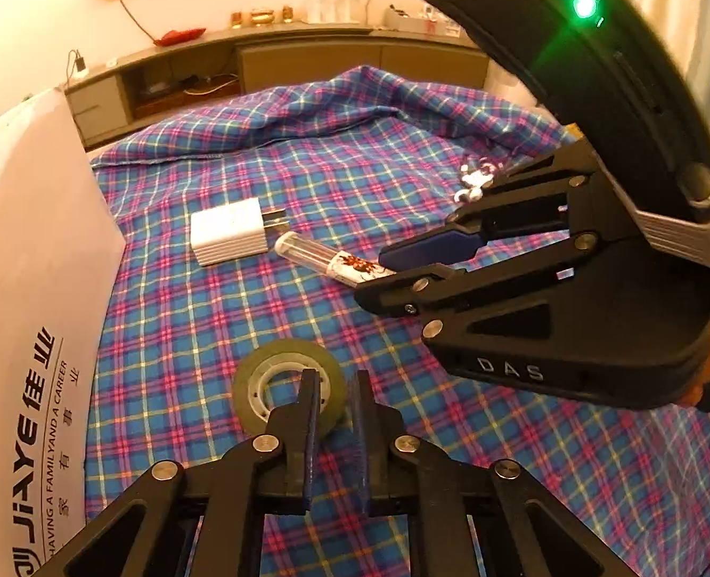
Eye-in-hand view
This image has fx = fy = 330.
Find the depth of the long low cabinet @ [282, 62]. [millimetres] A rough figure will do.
1021

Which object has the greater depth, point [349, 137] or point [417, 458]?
point [349, 137]

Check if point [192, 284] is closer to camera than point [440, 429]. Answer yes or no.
no

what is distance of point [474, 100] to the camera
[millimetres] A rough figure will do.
269

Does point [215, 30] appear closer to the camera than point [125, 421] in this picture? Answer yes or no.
no

